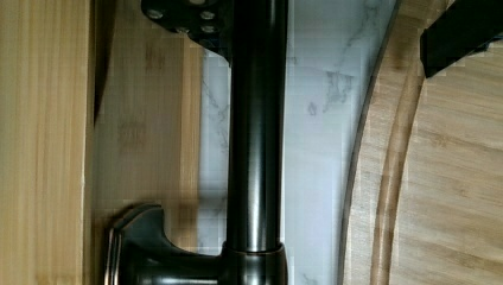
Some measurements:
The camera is 228 mm above the counter.
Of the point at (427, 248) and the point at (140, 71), the point at (140, 71) is higher.
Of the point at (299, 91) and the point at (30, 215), the point at (299, 91) is lower.
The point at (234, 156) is 88 mm above the counter.
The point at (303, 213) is 0 mm above the counter.
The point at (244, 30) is 91 mm above the counter.
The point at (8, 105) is 131 mm above the counter.
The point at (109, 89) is 107 mm above the counter.
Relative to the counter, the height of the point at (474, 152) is 17 mm.
